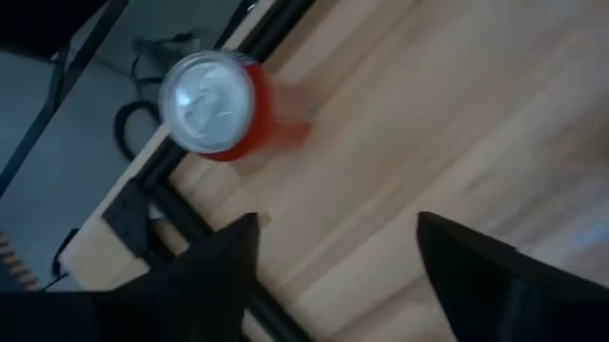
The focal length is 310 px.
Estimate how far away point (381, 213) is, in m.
0.27
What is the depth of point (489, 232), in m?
0.25
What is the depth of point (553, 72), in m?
0.23
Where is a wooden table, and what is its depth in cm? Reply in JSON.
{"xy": [457, 113], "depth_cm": 24.7}
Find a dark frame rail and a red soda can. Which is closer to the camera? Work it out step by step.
Dark frame rail: pixel (190, 214), depth ≈ 30.5 cm
Red soda can: pixel (216, 107), depth ≈ 16.6 cm
Compare the depths: 16.6 < 30.5
Closer: red soda can
